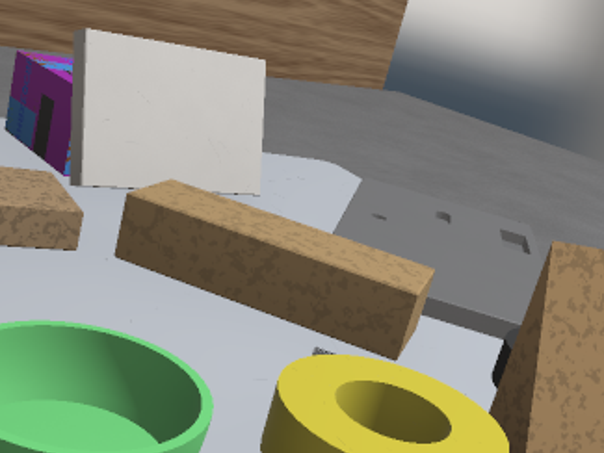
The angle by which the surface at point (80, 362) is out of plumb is 10°.
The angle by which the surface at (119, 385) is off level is 76°.
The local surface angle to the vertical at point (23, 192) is 90°.
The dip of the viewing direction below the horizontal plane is 15°.
